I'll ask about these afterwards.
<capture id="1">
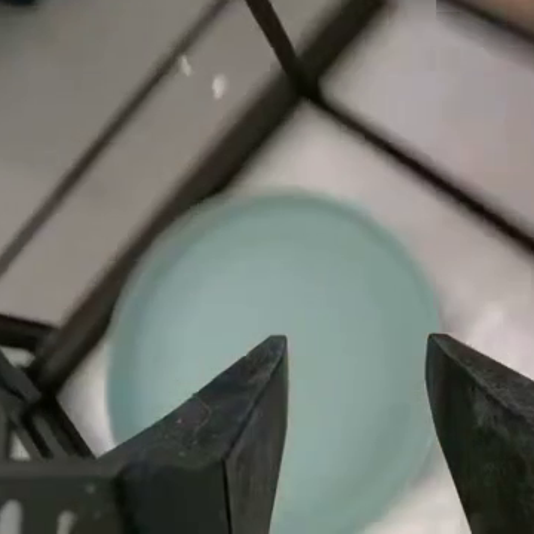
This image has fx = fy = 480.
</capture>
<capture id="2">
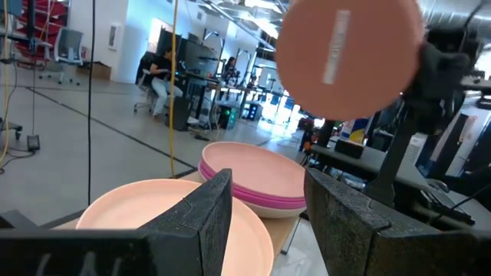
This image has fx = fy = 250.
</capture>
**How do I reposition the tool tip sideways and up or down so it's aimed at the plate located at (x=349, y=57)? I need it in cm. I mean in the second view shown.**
right by 11.4 centimeters, up by 4.8 centimeters

